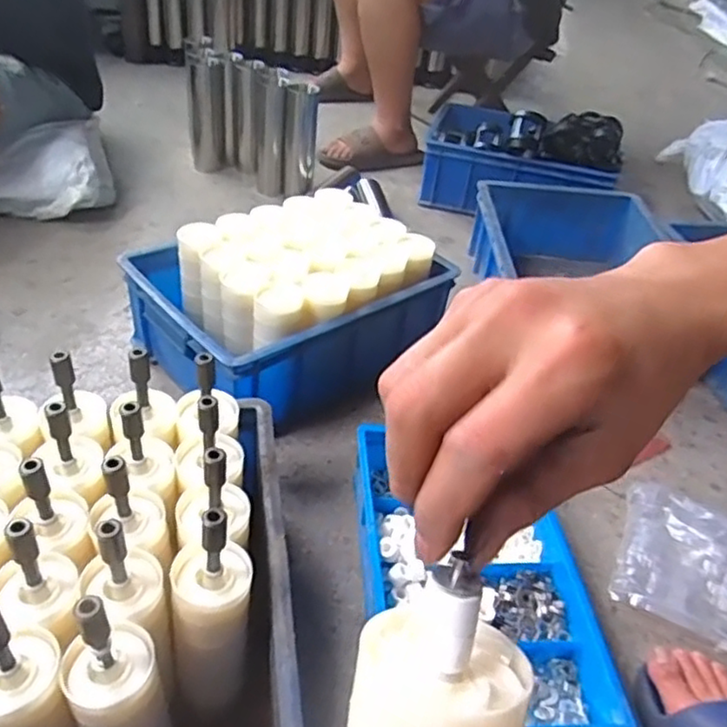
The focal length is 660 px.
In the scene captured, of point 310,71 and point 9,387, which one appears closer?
point 9,387

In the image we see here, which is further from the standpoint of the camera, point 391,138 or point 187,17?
point 187,17

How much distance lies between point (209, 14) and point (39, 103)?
1078 millimetres

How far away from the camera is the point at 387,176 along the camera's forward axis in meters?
1.635

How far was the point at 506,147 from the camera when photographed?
138.6 centimetres

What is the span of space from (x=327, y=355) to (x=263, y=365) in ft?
0.351

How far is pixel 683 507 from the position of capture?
80.5cm

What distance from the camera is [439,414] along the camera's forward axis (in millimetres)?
212

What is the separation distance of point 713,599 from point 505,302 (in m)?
0.643

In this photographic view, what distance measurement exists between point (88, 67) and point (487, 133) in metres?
0.848

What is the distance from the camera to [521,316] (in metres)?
0.215

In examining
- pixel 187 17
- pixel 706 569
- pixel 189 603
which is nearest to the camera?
pixel 189 603

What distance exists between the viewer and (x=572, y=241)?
1346 mm

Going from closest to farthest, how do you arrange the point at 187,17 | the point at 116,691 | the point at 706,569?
the point at 116,691
the point at 706,569
the point at 187,17

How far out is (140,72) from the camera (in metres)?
2.052

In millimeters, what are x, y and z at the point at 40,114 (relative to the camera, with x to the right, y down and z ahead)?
(-621, -479, 1248)

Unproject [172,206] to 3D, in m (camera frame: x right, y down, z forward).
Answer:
(-0.397, -0.327, 1.359)

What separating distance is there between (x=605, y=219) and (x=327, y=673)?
103.8 centimetres

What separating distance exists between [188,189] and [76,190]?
0.269 metres

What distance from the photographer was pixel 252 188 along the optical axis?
149.6 cm

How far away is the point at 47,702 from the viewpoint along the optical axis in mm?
422

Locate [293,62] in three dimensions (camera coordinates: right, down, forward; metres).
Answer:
(-0.242, -1.033, 2.259)
